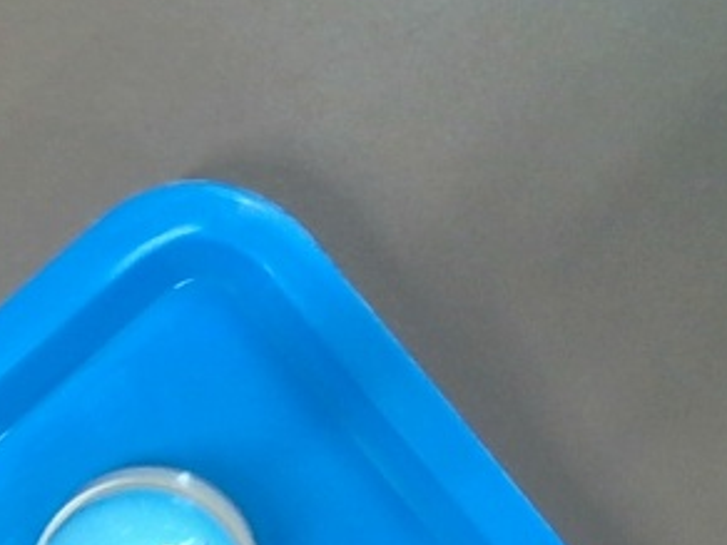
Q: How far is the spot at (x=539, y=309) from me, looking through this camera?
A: About 281 mm.
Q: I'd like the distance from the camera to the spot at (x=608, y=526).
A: The camera is 283 mm from the spot at (x=608, y=526).
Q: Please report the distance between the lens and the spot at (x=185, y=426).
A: 267 mm, roughly.
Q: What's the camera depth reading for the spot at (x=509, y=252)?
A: It's about 280 mm away.
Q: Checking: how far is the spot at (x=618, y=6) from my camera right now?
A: Close to 283 mm.
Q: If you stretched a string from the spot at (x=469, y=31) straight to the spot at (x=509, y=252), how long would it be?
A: Estimated: 61 mm.
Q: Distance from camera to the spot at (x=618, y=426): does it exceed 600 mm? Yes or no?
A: no
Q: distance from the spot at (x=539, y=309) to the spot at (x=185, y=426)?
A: roughly 104 mm
